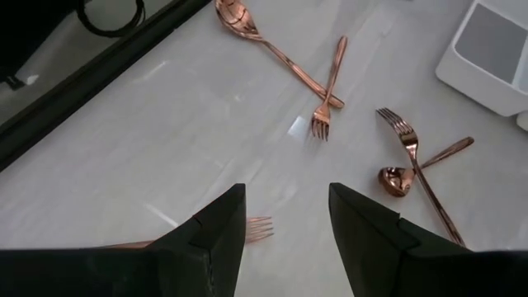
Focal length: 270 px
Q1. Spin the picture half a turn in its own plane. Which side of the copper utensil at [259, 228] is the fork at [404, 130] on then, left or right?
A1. left

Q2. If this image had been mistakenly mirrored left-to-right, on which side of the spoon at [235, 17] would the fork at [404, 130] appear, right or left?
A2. left

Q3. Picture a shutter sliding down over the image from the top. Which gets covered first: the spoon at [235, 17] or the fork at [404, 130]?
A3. the spoon

